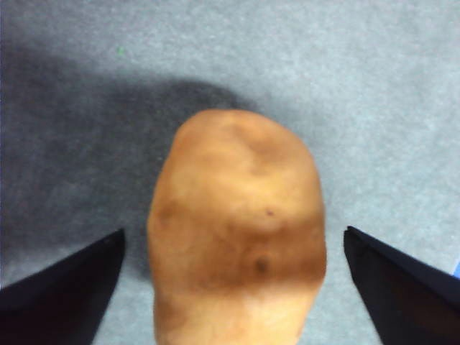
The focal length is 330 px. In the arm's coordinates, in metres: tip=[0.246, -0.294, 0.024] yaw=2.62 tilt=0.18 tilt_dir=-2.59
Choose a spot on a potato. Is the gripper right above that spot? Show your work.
Potato: pixel (237, 230)
Where the gripper would land: (235, 238)
Gap right in the picture: about -0.002 m
Gap up in the picture: about 0.018 m
Picture right, in the arm's axes = (cos(yaw), sin(yaw)) = (cos(2.62), sin(2.62)) = (-0.867, 0.498)
Picture up, in the arm's axes = (-sin(yaw), cos(yaw)) = (-0.498, -0.867)
Move = gap right * picture right + gap up * picture up = -0.002 * (-0.867, 0.498) + 0.018 * (-0.498, -0.867) = (-0.007, -0.017) m
Goal = tip + move = (0.246, -0.294) + (-0.007, -0.017) = (0.239, -0.311) m
Length of the move = sqrt((-0.007)^2 + (-0.017)^2) = 0.018 m
Lined up (within 0.02 m)? 0.018 < 0.02, so yes
